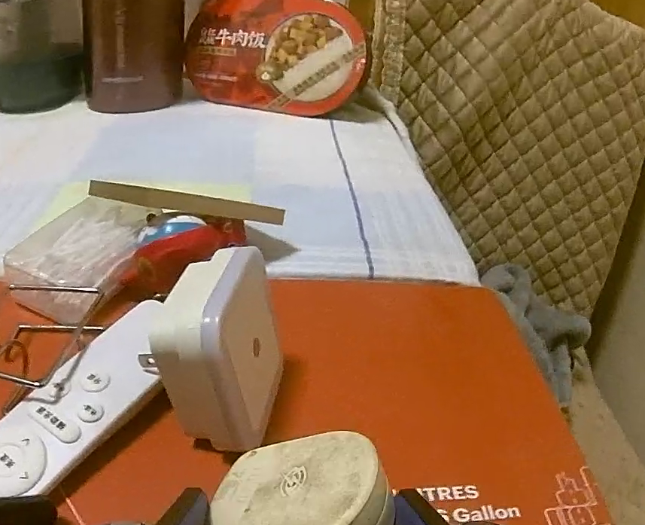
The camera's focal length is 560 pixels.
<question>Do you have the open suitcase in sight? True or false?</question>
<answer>false</answer>
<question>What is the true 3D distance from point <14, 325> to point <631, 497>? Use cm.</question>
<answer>69.8 cm</answer>
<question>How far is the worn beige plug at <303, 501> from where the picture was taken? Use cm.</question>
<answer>11.3 cm</answer>
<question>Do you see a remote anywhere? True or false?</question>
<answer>true</answer>
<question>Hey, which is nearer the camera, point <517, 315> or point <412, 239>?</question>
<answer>point <412, 239></answer>
